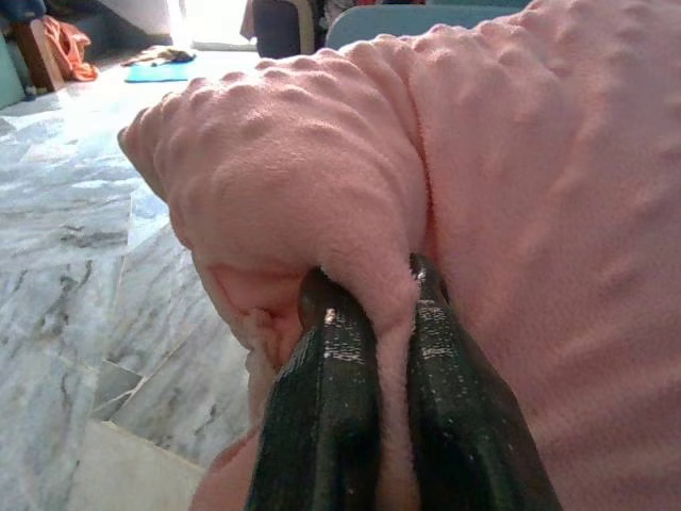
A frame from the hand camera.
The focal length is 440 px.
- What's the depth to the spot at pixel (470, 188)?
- 11.4 centimeters
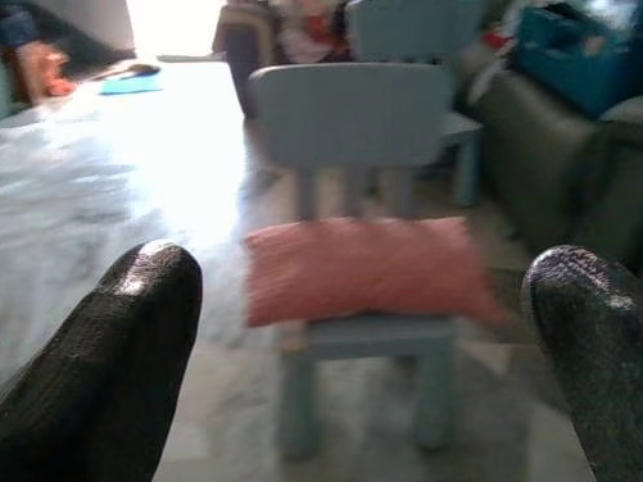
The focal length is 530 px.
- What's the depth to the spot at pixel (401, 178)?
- 103.4 centimeters
